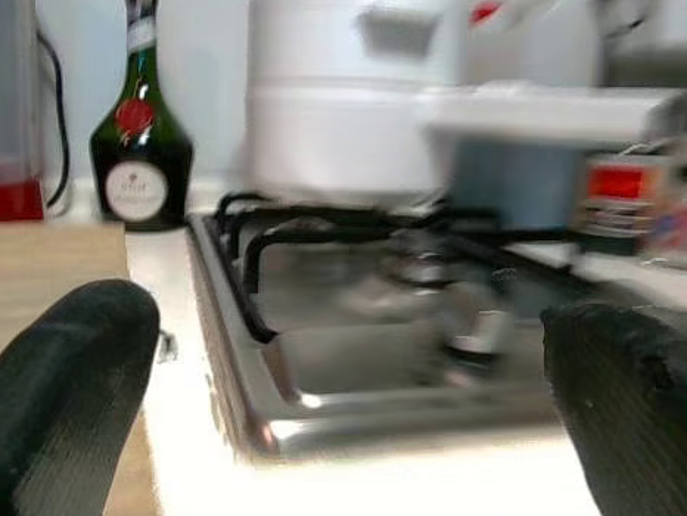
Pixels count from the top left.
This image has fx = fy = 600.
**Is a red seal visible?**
yes

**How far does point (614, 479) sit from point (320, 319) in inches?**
9.5 inches

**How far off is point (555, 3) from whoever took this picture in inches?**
22.6 inches

